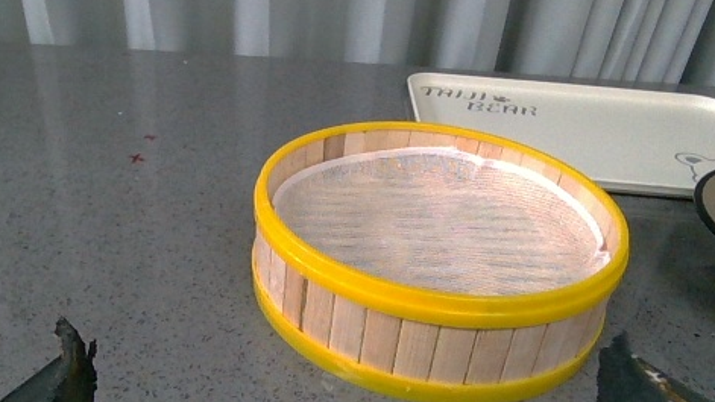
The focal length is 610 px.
Give the straight-line distance between the steamer basket @ (440, 261) and the tool tip. Answer in centimetres. Roughly is fine. Leave out the unit. 28
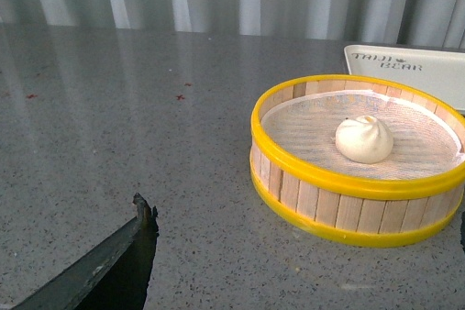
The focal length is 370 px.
Give the straight-line distance between the yellow-rimmed wooden steamer basket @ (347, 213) and the tool tip. Answer in centimetres. Roughly is fine. Leave out the unit. 19
